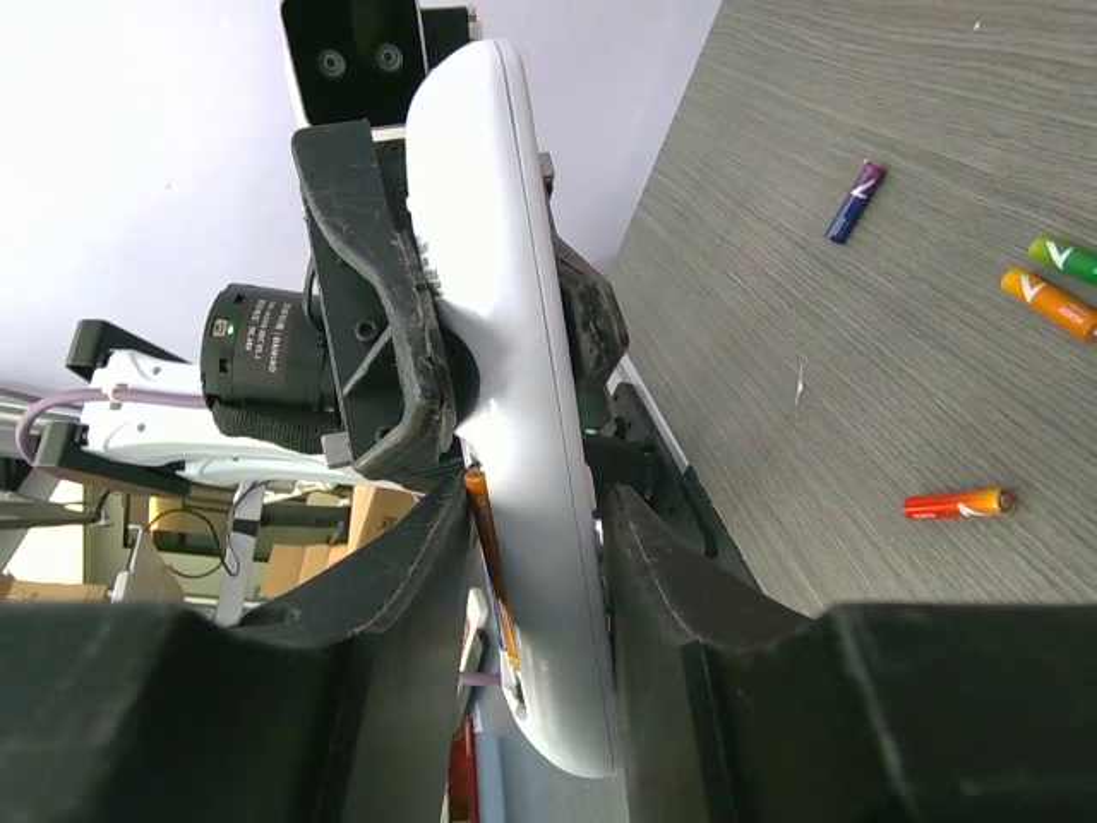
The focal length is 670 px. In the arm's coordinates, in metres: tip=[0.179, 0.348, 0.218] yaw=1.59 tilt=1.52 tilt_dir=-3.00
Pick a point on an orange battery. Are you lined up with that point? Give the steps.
Orange battery: at (988, 501)
Where the gripper would land if it went straight down: (538, 491)
Error right in the picture ≈ -0.020 m (measured in the arm's xy plane; from this camera angle, the point appears right of the landing spot)
Error up in the picture ≈ 0.041 m
Picture right, in the arm's axes = (cos(yaw), sin(yaw)) = (cos(1.59), sin(1.59)) = (-0.019, 1.000)
Picture up, in the arm's axes = (-sin(yaw), cos(yaw)) = (-1.000, -0.019)
Move = error right × picture right + error up × picture up = -0.020 × (-0.019, 1.000) + 0.041 × (-1.000, -0.019) = (-0.041, -0.021) m
New position = tip + move = (0.179, 0.348) + (-0.041, -0.021) = (0.138, 0.327) m
Length of the move = √((-0.041)² + (-0.021)²) = 0.046 m
Lined up (within 0.02 m)? 0.046 ≥ 0.02, so no
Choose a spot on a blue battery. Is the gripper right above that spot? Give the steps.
Blue battery: at (869, 179)
Where the gripper would land if it went straight down: (538, 491)
Error right in the picture ≈ -0.018 m (measured in the arm's xy plane; from this camera angle, the point appears right of the landing spot)
Error up in the picture ≈ 0.220 m
Picture right, in the arm's axes = (cos(yaw), sin(yaw)) = (cos(1.59), sin(1.59)) = (-0.019, 1.000)
Picture up, in the arm's axes = (-sin(yaw), cos(yaw)) = (-1.000, -0.019)
Move = error right × picture right + error up × picture up = -0.018 × (-0.019, 1.000) + 0.220 × (-1.000, -0.019) = (-0.220, -0.022) m
New position = tip + move = (0.179, 0.348) + (-0.220, -0.022) = (-0.041, 0.326) m
Length of the move = √((-0.220)² + (-0.022)²) = 0.221 m
Lined up (within 0.02 m)? 0.221 ≥ 0.02, so no
